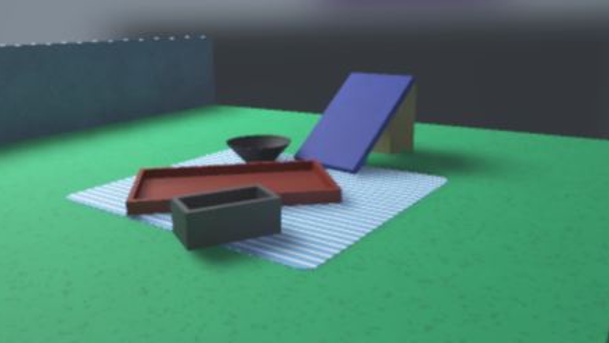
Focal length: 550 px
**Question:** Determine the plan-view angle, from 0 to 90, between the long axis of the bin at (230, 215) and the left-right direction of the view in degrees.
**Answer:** 28

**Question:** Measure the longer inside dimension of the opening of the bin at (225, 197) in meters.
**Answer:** 0.103

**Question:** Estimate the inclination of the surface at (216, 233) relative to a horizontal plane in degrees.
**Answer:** 90

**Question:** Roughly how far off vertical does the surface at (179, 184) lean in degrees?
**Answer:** 90

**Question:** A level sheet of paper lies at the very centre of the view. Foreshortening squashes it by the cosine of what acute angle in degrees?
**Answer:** 75

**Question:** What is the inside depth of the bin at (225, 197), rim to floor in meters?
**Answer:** 0.038

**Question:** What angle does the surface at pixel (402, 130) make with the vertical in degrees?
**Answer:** 0

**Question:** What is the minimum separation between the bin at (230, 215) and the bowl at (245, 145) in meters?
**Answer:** 0.233

